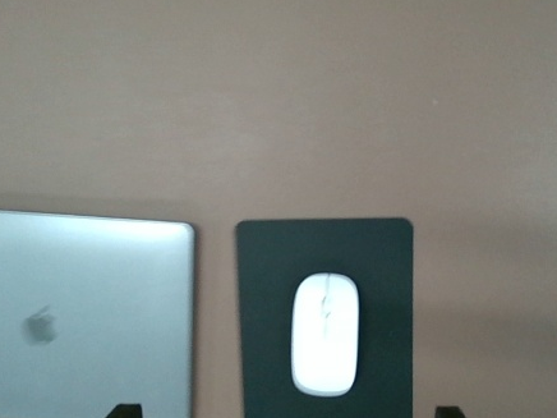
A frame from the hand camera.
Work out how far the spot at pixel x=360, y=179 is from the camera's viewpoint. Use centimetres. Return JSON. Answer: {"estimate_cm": 44.3}
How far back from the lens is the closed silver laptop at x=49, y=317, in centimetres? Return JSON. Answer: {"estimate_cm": 49.0}
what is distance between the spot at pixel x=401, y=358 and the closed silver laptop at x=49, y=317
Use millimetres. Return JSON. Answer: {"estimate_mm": 341}
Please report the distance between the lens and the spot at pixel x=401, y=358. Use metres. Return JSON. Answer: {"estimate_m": 0.444}
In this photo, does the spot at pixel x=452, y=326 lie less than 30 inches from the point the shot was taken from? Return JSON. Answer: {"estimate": true}
